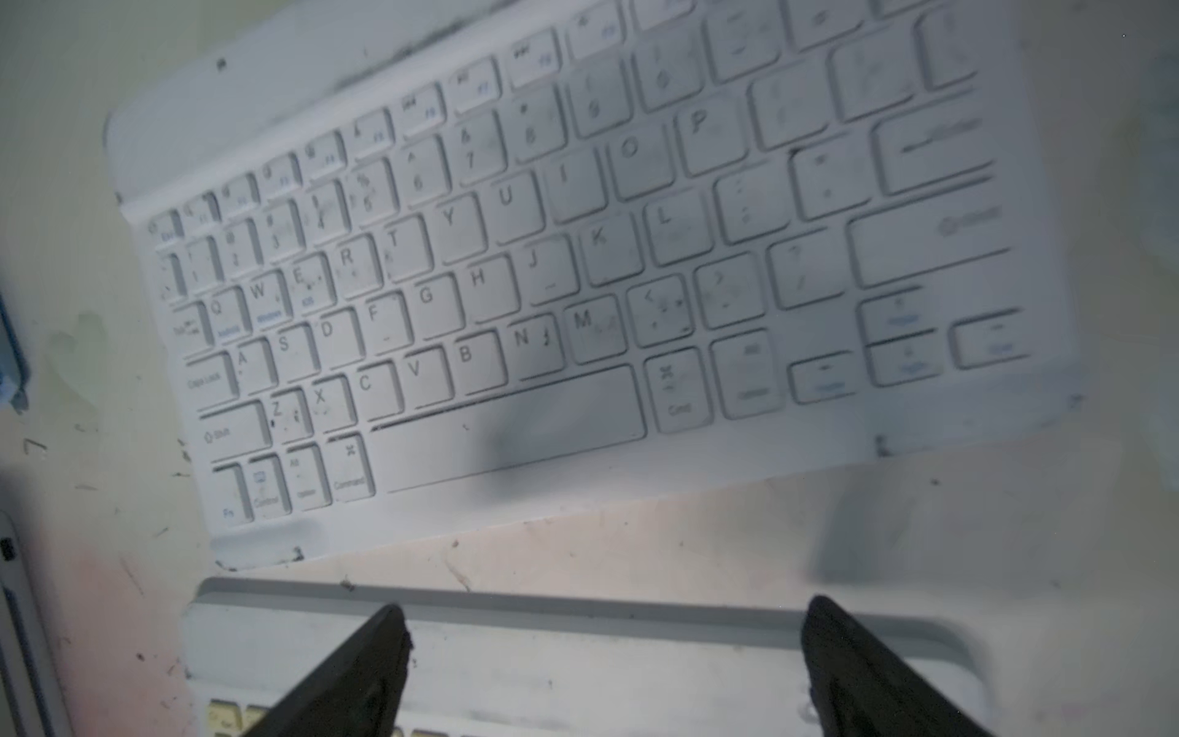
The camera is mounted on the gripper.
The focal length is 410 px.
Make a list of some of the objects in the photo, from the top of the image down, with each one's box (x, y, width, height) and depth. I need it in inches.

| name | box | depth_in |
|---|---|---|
| white wireless keyboard | [106, 0, 974, 568] | 4.7 |
| white wireless keyboard | [181, 580, 813, 157] | 5.0 |

